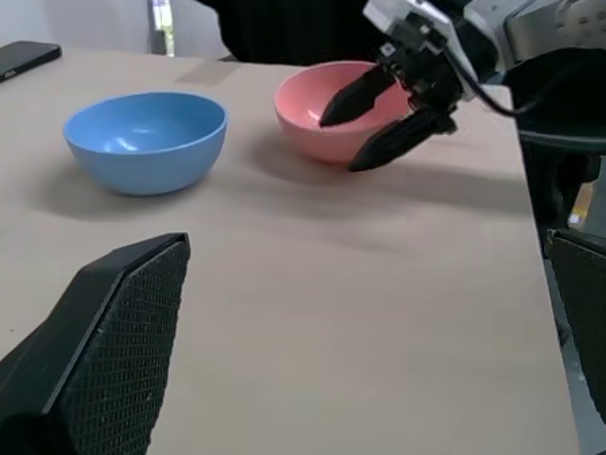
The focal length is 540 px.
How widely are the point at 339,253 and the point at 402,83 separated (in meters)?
0.13

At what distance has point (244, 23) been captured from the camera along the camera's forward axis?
86.9cm

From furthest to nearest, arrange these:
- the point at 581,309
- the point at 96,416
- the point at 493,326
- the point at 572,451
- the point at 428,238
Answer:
the point at 428,238
the point at 493,326
the point at 572,451
the point at 581,309
the point at 96,416

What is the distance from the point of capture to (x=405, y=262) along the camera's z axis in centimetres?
37.1

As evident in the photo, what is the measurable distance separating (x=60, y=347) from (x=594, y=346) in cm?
8.0

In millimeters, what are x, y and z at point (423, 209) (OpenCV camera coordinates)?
(96, -14, 424)

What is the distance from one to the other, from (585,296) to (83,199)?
0.42m

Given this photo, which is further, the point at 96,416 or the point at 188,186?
the point at 188,186

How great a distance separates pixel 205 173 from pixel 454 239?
21.6 cm

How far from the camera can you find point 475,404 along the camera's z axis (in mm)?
276

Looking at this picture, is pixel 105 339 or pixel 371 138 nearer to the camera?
pixel 105 339

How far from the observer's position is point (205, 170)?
17.95 inches

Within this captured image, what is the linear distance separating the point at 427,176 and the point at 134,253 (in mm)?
406

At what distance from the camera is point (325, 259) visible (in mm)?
374

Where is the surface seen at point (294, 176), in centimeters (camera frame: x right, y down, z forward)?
(-0.7, -4.5, 46.8)

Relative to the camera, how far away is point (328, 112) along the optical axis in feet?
1.52

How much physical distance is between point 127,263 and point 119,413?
0.84 inches

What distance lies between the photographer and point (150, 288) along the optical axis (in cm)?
8.4

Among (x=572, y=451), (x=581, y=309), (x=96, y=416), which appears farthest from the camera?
(x=572, y=451)

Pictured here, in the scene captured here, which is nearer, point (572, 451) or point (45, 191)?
point (572, 451)

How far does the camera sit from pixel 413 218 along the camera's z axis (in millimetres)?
414

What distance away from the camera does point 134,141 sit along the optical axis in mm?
492

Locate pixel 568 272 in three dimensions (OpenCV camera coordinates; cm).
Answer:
(4.8, 0.8, 9.5)
